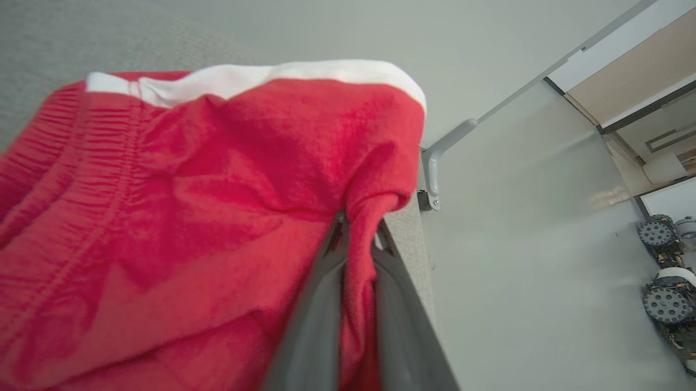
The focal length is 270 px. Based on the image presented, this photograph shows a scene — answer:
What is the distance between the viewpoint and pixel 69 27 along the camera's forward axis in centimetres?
14.8

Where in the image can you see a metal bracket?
(435, 163)

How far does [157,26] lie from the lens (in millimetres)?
185

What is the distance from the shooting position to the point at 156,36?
0.592ft

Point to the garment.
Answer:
[179, 217]

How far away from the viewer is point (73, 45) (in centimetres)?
14.5
